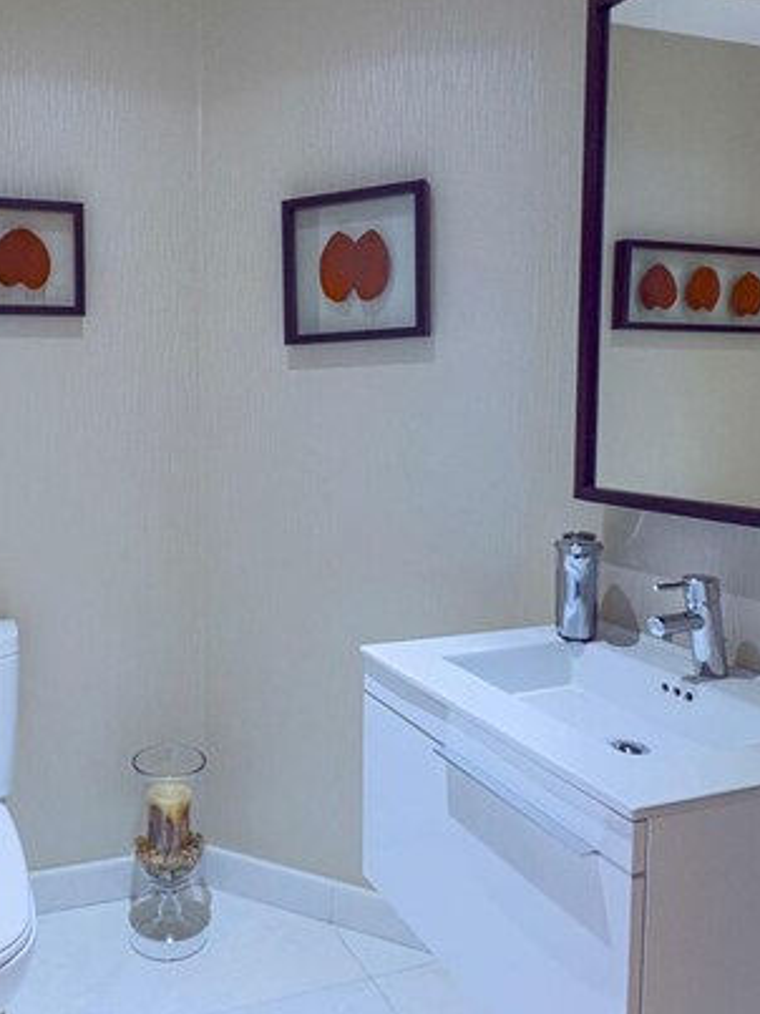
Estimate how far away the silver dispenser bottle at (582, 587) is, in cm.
165.5
